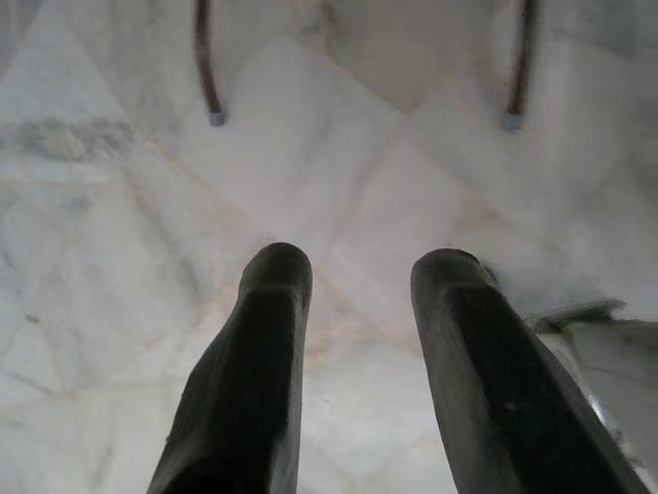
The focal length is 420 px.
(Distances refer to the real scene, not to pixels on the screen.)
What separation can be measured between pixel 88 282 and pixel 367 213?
534 millimetres

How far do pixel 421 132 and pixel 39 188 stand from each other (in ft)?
2.339

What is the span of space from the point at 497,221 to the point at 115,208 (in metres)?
0.640

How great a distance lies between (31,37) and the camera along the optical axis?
2.641ft

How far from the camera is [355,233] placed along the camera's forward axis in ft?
2.113

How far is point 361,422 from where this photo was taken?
2.157ft

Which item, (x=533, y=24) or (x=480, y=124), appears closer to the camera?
(x=533, y=24)

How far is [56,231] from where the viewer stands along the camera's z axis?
78.8 centimetres

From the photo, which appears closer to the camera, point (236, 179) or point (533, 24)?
point (533, 24)

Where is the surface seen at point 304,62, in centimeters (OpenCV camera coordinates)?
(-4.0, -28.9, 65.1)

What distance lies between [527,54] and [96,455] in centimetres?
97.9

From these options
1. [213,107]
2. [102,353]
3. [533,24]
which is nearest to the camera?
[533,24]

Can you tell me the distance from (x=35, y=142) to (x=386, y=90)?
0.668m

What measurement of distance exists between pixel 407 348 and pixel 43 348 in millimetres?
697

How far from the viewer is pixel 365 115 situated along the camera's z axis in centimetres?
63.2

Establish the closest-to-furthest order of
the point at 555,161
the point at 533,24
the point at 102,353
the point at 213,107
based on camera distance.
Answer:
1. the point at 533,24
2. the point at 555,161
3. the point at 213,107
4. the point at 102,353

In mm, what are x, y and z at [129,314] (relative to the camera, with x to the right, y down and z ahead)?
(-363, 120, 753)

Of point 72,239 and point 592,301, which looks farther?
point 72,239

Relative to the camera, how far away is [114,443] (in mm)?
786

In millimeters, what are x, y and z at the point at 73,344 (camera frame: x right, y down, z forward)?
(-487, 183, 792)

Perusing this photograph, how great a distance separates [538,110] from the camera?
577 millimetres

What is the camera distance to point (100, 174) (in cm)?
75.3

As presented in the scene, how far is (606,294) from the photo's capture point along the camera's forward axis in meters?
0.573
